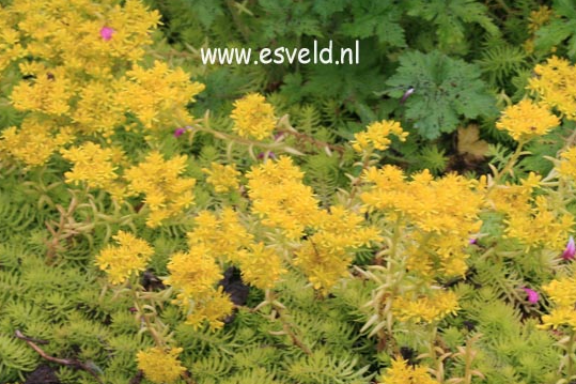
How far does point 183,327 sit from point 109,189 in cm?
42

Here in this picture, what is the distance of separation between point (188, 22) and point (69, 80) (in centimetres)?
84

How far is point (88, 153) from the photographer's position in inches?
118

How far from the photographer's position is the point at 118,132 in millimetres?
3608

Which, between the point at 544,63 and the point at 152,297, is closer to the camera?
the point at 152,297

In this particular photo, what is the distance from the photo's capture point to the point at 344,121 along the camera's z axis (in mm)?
3762

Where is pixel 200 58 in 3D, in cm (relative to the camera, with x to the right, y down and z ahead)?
(-30, -46, 384)

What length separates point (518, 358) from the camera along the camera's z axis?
2970 mm

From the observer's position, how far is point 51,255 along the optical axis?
3.22 metres

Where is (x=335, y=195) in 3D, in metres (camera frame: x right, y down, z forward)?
(0.14, 0.01, 3.42)

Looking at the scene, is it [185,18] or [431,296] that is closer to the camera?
[431,296]

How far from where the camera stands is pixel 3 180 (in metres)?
3.45

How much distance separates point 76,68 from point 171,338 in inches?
36.2

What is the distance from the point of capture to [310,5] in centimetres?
365

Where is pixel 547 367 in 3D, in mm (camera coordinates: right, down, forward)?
(663, 448, 2945)

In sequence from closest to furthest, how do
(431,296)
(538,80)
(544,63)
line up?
(431,296)
(538,80)
(544,63)

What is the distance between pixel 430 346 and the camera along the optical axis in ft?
8.89

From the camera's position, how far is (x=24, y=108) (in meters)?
3.18

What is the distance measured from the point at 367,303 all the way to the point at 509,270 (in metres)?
0.60

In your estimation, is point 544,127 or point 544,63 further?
point 544,63

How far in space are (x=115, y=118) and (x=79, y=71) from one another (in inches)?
9.8

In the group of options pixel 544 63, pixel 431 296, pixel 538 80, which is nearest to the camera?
pixel 431 296

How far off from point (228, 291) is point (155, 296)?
28cm
